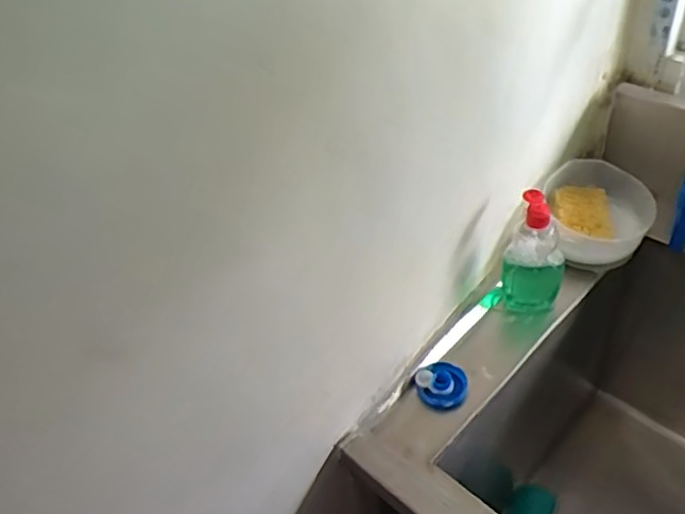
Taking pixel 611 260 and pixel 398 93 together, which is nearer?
pixel 398 93

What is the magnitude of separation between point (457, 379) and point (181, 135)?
463mm

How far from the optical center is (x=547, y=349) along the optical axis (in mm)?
766

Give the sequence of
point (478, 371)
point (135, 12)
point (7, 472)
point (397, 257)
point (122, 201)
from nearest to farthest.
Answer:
point (122, 201) < point (135, 12) < point (7, 472) < point (397, 257) < point (478, 371)

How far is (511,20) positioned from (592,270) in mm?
342

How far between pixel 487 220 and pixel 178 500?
1.512 ft

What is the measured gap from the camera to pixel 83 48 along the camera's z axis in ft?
0.882

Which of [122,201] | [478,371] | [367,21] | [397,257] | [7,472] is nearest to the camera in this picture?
[122,201]

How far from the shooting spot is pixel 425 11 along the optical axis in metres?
0.520

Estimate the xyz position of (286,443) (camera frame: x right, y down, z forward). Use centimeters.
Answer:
(-5.2, 17.5, 59.1)

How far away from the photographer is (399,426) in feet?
2.225

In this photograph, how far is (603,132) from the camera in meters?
0.892

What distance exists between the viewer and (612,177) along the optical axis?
83.2 cm

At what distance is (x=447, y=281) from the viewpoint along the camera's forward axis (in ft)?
2.410

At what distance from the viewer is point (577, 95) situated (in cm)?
81.9

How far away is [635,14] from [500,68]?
0.365m

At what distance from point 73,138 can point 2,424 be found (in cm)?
19.5

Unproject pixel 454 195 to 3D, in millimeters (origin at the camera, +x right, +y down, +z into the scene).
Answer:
(118, -64, 659)

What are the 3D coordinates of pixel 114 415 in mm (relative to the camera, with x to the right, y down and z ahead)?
(-149, 104, 416)

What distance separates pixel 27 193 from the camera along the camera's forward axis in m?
0.201

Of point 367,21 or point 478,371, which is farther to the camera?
point 478,371

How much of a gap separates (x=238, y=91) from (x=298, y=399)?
29.2cm

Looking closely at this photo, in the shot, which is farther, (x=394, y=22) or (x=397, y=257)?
(x=397, y=257)
